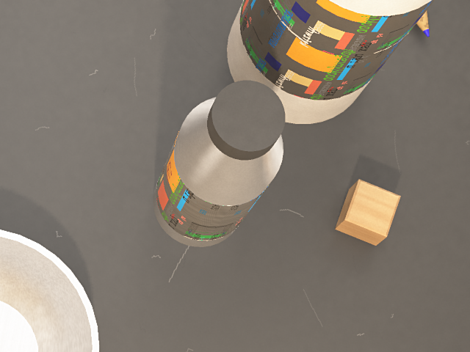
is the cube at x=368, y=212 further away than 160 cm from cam nope
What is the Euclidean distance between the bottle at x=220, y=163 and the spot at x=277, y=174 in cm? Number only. 13.3
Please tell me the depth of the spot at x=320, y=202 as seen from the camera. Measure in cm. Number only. 68.9
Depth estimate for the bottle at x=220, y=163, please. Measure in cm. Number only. 55.9
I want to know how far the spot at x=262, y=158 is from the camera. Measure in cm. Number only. 56.0
